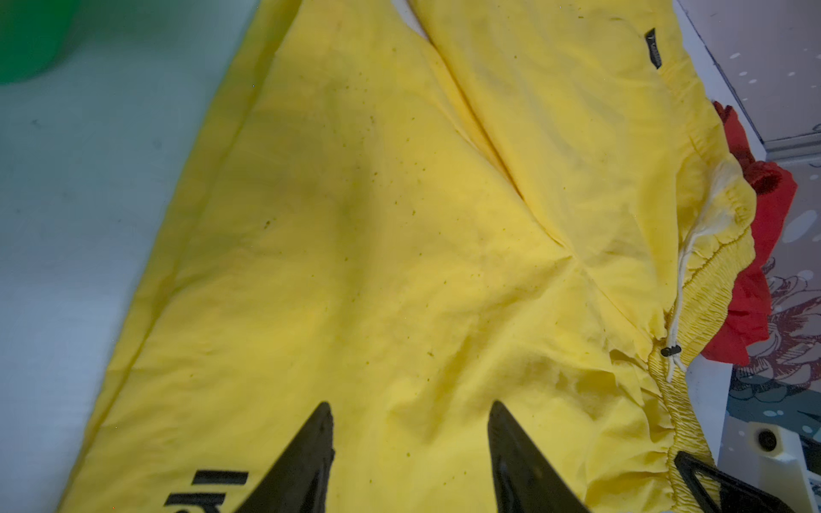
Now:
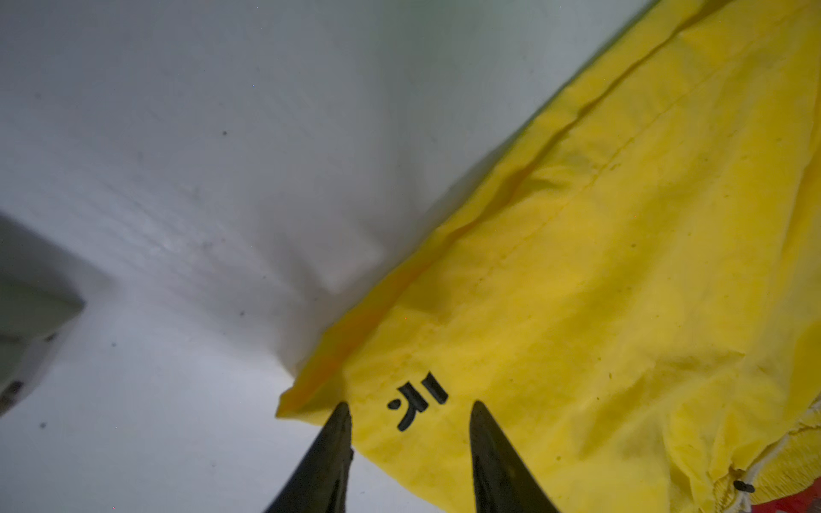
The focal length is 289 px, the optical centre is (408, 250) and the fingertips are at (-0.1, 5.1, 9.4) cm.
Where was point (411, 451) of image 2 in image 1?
out of view
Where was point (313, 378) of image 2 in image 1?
out of view
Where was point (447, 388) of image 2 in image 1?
[241, 468]
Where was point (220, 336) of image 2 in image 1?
out of view
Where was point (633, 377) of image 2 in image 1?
[458, 341]
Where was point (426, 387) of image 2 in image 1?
[206, 483]
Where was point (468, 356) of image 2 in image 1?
[244, 431]
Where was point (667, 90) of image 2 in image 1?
[274, 147]
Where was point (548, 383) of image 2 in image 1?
[343, 406]
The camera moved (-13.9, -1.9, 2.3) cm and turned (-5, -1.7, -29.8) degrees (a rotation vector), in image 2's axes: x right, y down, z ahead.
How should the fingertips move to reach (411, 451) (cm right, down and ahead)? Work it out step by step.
In image 1: out of view, so can't triangulate
Depth by eye ≈ 13.6 cm
Right of the camera ≈ 0.1 cm
Down from the camera ≈ 8.9 cm
From the fingertips = (right, down, depth) - fingertips = (0.1, 8.9, 13.6) - (-0.1, 5.1, 9.4) = (0.2, 3.8, 4.2) cm
Is that point where the fingertips would close? no
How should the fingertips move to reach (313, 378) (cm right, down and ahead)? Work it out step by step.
In image 1: out of view, so can't triangulate
Depth by eye ≈ 10.4 cm
Right of the camera ≈ -3.5 cm
Down from the camera ≈ 4.3 cm
From the fingertips = (right, down, depth) - fingertips = (-3.5, 4.3, 10.4) - (-0.1, 5.1, 9.4) = (-3.4, -0.8, 1.0) cm
Is that point where the fingertips would close? maybe
